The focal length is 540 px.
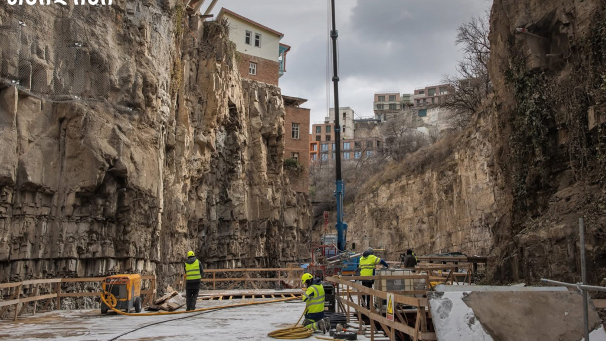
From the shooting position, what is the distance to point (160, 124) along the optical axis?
2071cm

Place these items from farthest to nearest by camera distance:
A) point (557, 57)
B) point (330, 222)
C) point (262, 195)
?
point (330, 222), point (262, 195), point (557, 57)

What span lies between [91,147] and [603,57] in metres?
14.7

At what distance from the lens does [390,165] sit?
55628mm

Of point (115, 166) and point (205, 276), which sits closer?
point (115, 166)

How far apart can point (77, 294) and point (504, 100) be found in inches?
550

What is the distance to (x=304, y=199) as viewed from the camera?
45.3 metres

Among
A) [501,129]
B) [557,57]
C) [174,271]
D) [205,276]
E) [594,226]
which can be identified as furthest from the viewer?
[205,276]

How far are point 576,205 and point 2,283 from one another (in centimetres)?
1386

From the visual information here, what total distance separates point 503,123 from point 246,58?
96.8ft

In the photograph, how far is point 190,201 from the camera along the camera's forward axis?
94.7ft

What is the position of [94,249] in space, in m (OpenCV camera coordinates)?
(-6.69, 2.53, 17.33)

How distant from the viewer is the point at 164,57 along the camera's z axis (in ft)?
71.4

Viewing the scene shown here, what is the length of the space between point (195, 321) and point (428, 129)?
2639 inches

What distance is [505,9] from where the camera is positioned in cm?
1631

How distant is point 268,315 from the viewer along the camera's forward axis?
15.2m

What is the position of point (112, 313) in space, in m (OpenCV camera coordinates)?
(-5.21, 3.91, 14.85)

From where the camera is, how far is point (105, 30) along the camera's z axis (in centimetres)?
1886

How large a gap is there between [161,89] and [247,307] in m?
9.02

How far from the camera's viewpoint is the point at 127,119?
61.6 feet

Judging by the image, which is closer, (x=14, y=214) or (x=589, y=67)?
(x=589, y=67)

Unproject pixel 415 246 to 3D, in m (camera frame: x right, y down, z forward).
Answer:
(9.70, 6.55, 46.74)

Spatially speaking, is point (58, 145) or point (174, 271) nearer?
point (58, 145)
